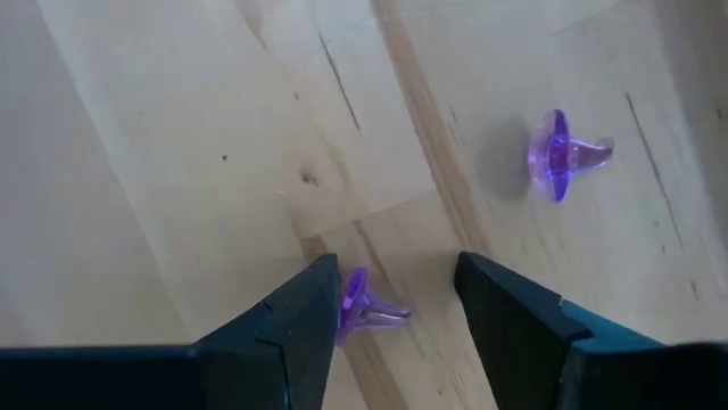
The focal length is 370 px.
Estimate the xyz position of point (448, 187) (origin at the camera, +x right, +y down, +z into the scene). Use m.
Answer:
(0.022, -0.005, 0.107)

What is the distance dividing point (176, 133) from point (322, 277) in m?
0.063

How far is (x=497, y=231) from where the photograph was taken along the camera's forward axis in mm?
108

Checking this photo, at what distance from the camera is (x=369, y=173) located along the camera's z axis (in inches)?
4.21

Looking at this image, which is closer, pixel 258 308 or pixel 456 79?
pixel 258 308

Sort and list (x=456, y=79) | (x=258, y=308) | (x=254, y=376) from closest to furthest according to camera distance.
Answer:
(x=254, y=376)
(x=258, y=308)
(x=456, y=79)

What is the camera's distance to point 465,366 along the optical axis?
4.47 inches

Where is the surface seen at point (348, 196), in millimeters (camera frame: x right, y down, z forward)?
(-7, -3, 108)

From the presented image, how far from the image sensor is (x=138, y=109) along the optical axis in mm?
107

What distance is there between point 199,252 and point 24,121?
2.52 inches

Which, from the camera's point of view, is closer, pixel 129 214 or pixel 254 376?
pixel 254 376

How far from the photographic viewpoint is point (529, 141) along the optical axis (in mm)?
104

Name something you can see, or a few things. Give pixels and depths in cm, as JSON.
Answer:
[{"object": "purple trinket", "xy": [362, 306], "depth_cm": 11.1}]

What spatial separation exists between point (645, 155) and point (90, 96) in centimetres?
16.1

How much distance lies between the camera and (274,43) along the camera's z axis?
0.103 metres

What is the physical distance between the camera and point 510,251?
108 millimetres

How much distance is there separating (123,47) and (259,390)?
0.106m

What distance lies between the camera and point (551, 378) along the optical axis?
63mm
